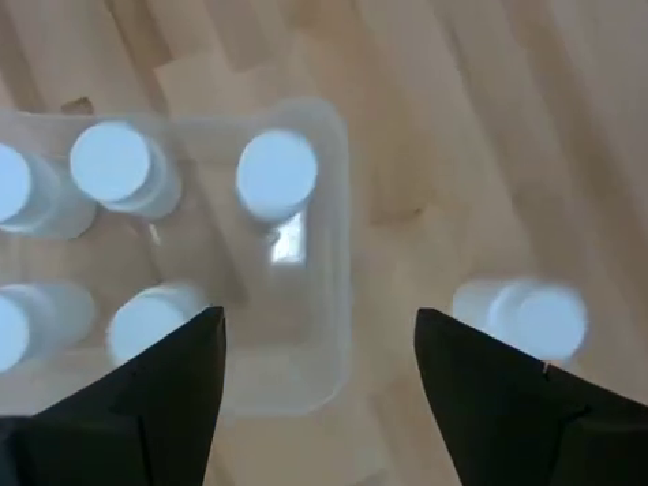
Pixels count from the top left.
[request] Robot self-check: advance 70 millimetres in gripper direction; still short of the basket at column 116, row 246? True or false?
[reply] true
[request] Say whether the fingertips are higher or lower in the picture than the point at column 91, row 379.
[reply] In the picture, the fingertips appear higher than the point at column 91, row 379.
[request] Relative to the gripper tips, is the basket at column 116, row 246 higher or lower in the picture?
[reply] In the picture, the basket at column 116, row 246 appears higher than the gripper tips.
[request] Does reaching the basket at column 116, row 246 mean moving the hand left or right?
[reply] Going by the photo, left.
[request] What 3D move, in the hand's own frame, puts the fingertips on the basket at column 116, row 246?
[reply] You'd move 106 millimetres to the left, 29 millimetres down and 143 millimetres forward.
